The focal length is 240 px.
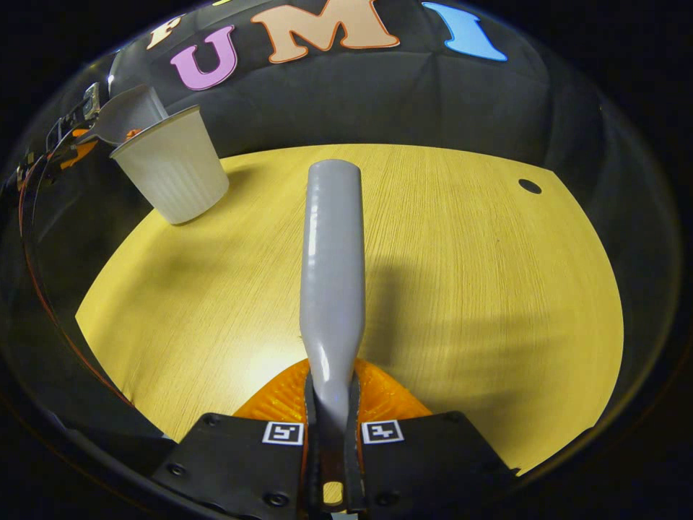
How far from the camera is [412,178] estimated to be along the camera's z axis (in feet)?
0.997

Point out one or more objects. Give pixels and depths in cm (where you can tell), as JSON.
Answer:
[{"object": "broom", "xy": [333, 260], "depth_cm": 11.4}, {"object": "garbage bin", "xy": [172, 173]}]

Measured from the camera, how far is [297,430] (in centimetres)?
5.9

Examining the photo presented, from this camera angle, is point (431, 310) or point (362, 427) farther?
point (431, 310)

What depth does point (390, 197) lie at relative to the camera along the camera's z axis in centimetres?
27.8

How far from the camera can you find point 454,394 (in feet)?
0.431

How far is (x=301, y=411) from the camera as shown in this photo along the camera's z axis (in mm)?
79

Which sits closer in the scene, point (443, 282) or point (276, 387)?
point (276, 387)

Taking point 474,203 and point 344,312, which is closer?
point 344,312

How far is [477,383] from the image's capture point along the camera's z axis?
133 millimetres

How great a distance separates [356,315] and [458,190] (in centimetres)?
26.0

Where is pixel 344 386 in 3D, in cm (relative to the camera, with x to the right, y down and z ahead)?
(0.0, 6.6, 9.6)

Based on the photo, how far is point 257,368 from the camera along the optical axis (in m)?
0.161

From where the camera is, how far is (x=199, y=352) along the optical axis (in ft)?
0.572

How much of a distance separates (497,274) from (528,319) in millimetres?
57

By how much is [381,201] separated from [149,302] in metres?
0.326

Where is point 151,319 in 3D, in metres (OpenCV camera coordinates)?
(-0.233, 0.075, 0.205)

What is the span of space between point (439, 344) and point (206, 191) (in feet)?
1.239
